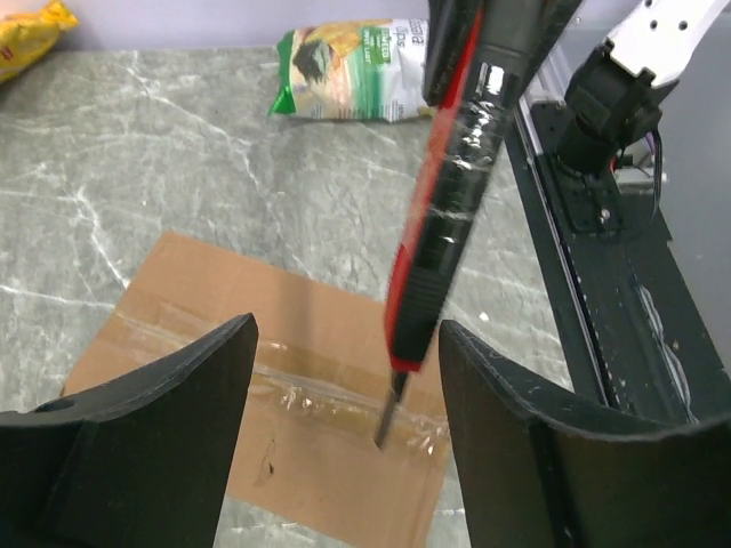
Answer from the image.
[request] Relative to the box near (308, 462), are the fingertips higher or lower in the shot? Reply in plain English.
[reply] In the shot, the fingertips appear higher than the box near (308, 462).
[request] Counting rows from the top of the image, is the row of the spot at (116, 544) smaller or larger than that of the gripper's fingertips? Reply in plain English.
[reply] The row number is larger for the spot at (116, 544).
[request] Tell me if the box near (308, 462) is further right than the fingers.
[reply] No.
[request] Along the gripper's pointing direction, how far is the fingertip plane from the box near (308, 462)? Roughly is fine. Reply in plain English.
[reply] In the pointing direction, the distance still to close between the jaws and the box near (308, 462) is 0.01 meters.
